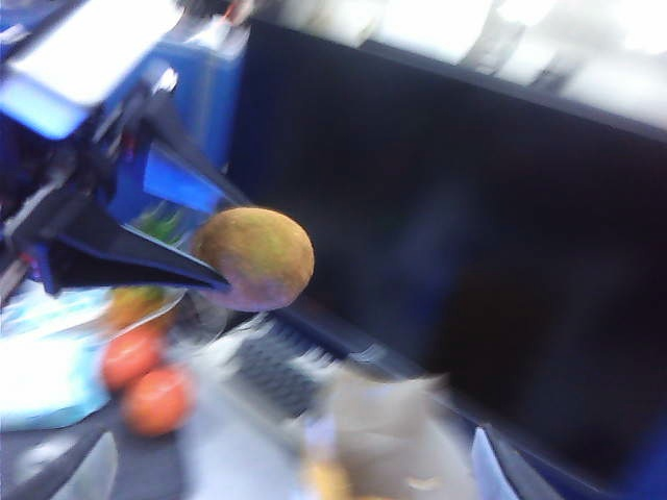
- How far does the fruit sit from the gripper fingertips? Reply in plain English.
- About 0.145 m from the fruit.
